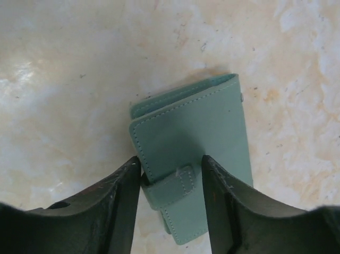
* **camera proximity the card holder at column 191, row 122 vs the desk at column 31, row 79:** the desk
* **farther of point column 182, row 71 and point column 68, row 67:** point column 182, row 71
* **sensor-to-point column 189, row 91 distance:** 14.6 cm
* **point column 166, row 83 z-depth:** 14.4 cm
* **distance from the card holder at column 191, row 122 to the desk at column 31, row 79:** 8.8 cm
* **point column 193, row 17 distance from viewpoint:** 13.8 cm
